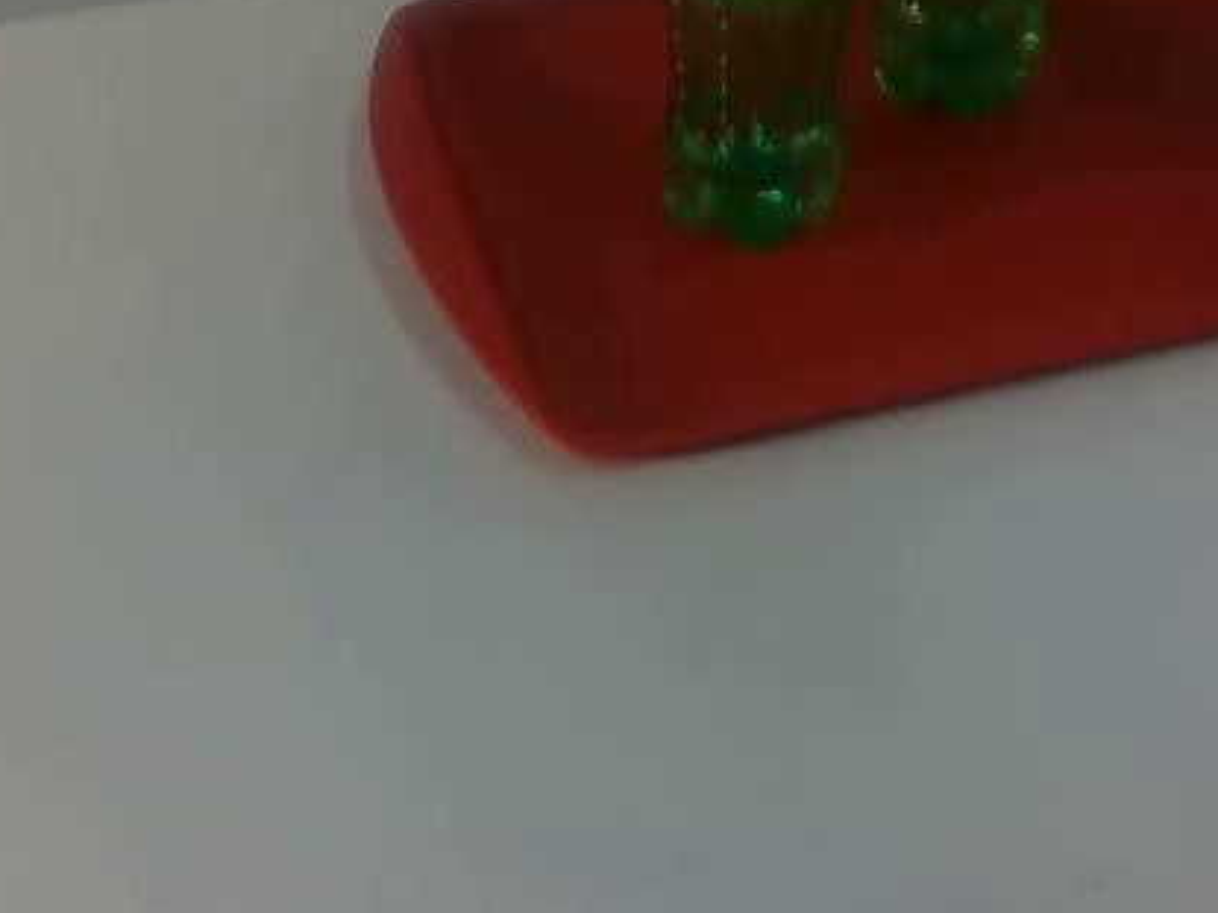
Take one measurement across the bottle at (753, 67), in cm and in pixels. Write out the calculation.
Physical size ≈ 5.3 cm
Endpoints: (673, 67), (840, 67)
Size in the image = 840 − 673 = 167 px
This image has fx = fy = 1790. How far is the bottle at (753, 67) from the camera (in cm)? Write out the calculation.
Depth = focal length × physical size / size in the image = 1790 × 5.3 / 167 = 56.8 cm
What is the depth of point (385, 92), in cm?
65.4
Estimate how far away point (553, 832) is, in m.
0.469
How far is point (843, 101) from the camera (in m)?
0.668
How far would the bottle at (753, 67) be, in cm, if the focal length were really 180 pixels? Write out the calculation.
Depth = focal length × physical size / size in the image = 180 × 5.3 / 167 = 5.7 cm
